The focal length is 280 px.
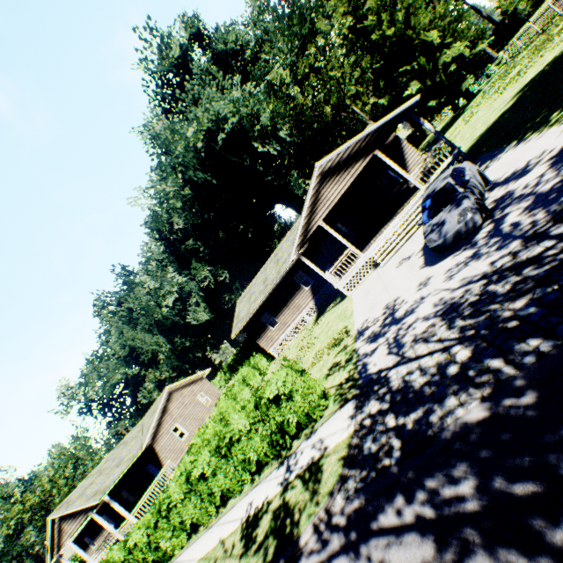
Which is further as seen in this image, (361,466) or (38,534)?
(38,534)

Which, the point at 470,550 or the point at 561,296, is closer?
the point at 470,550

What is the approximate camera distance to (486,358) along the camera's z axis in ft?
16.9

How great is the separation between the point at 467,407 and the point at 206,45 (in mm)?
47519

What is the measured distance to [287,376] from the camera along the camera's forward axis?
31.0ft

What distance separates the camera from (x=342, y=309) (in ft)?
57.5

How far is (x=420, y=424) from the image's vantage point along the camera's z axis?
5.46 m

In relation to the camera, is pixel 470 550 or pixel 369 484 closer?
pixel 470 550

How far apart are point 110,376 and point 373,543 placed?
81.2 metres

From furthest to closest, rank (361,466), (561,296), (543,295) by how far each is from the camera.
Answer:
(361,466), (543,295), (561,296)

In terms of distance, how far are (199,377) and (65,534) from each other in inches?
634

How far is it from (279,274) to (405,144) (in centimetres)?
1324

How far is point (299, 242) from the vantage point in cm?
1825

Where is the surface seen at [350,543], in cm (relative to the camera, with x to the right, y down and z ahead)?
(122, 462, 496)

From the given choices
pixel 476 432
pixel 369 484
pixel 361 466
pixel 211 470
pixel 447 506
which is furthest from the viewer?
pixel 211 470

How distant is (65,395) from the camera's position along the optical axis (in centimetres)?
7375

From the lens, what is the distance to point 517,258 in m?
6.40

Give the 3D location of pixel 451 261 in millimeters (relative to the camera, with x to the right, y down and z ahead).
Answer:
(5546, -645, 9172)

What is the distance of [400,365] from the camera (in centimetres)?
749

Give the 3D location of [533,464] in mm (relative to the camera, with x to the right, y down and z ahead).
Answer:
(3090, 2238, 3451)

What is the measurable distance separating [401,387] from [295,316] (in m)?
18.3

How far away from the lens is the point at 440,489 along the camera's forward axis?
13.9ft

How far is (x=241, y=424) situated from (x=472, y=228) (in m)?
10.1
